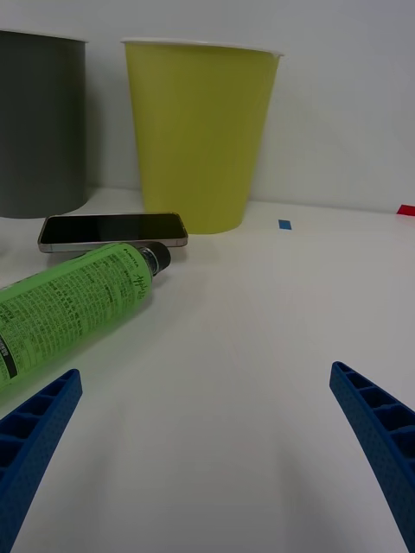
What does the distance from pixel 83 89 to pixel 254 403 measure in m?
0.48

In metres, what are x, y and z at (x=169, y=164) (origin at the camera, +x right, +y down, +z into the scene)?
(-0.047, -0.146, 0.437)

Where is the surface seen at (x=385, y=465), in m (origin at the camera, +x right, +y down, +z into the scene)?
(0.052, 0.055, 0.098)

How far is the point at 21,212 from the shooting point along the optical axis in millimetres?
491

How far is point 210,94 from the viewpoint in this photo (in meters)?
0.38

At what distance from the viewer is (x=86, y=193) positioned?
1.852 feet

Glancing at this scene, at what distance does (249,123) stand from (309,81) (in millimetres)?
190

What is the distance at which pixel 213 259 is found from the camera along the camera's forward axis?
0.43 metres

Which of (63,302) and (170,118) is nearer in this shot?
(63,302)

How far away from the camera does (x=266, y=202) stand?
0.63 m

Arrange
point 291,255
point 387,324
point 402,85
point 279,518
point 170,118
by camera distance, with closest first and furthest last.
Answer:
point 279,518
point 387,324
point 170,118
point 291,255
point 402,85

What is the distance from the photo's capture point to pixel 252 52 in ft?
1.20

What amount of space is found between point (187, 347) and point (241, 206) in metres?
0.28

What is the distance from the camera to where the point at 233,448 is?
8.44 inches

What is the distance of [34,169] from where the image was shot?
0.47m

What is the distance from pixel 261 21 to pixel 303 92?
4.62 inches

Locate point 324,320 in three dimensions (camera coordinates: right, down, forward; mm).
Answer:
(118, 43, 337)

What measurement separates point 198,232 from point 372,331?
0.864 ft

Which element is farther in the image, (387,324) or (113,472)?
(387,324)

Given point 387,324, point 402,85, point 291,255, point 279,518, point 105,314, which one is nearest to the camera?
point 279,518

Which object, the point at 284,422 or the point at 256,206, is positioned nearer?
the point at 284,422

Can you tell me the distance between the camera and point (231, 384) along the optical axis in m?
0.26

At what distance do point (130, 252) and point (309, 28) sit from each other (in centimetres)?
44.9
